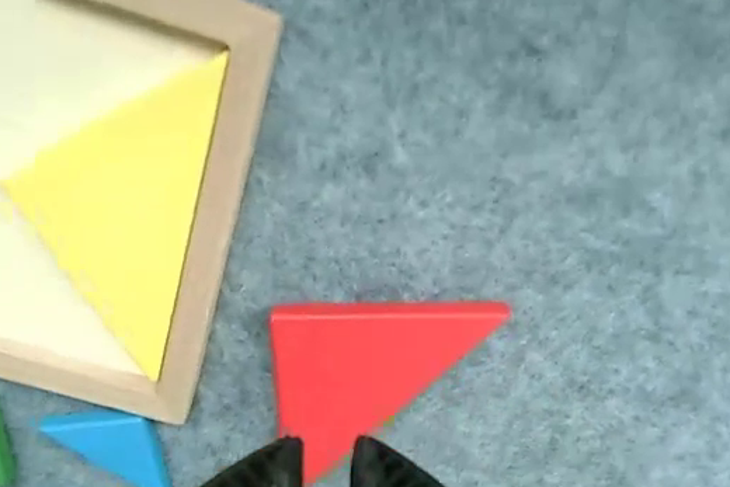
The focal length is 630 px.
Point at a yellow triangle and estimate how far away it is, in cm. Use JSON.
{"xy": [107, 195], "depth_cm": 16.4}
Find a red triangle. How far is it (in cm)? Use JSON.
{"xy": [353, 364], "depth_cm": 18.5}
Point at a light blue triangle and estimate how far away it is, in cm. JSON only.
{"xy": [117, 441], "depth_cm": 20.0}
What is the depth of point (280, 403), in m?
0.192
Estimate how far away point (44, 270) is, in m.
0.181
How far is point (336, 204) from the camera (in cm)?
17.3
